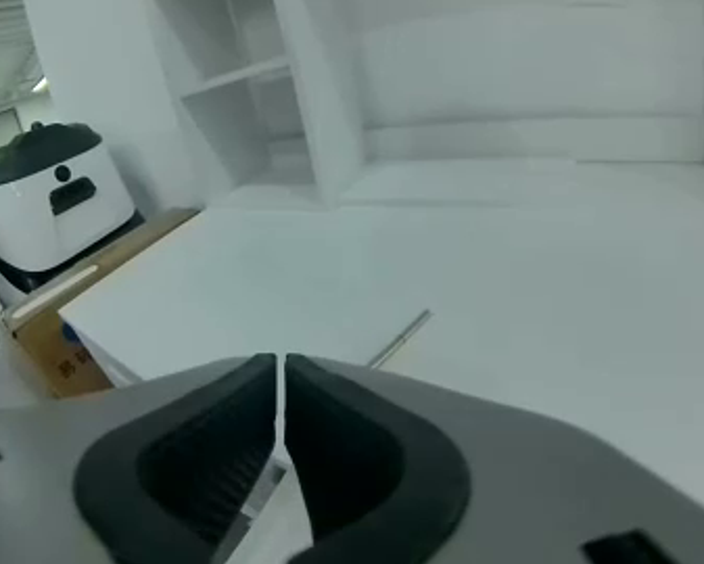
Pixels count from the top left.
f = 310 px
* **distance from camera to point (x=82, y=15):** 62 cm
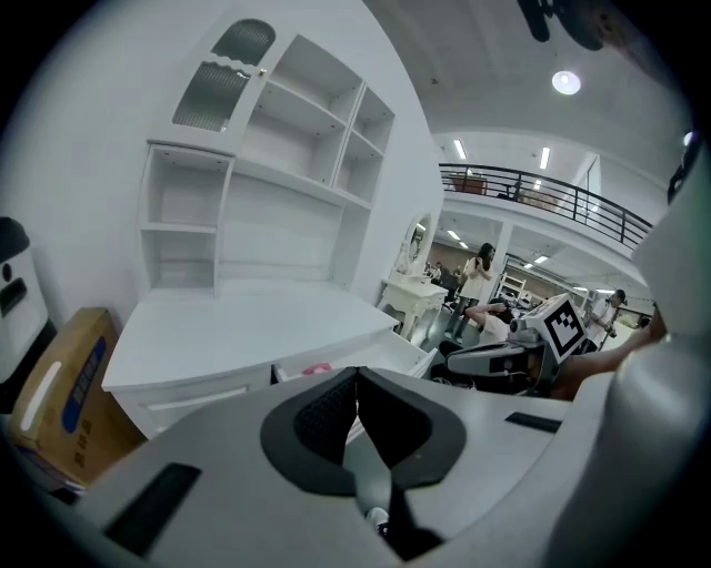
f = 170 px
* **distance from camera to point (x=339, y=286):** 110 cm
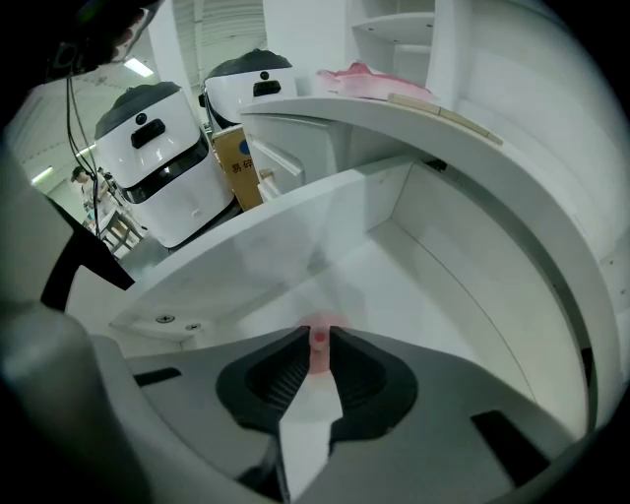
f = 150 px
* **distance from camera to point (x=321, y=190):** 9 cm
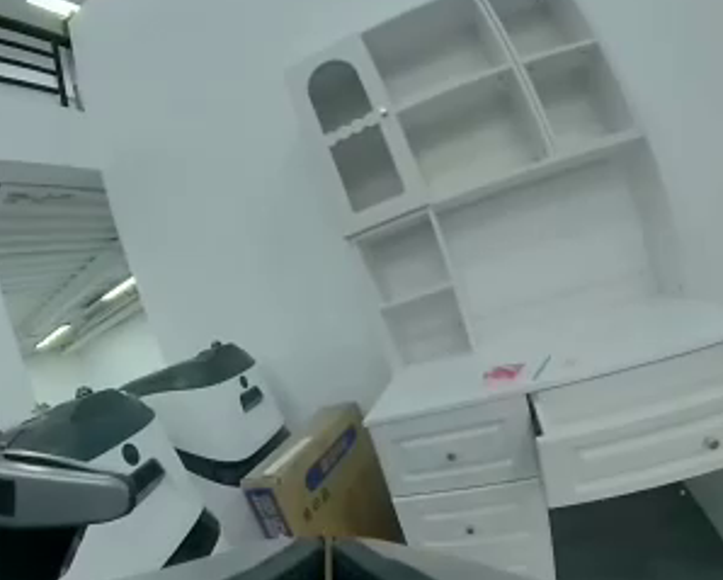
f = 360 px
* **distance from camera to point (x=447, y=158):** 137 cm
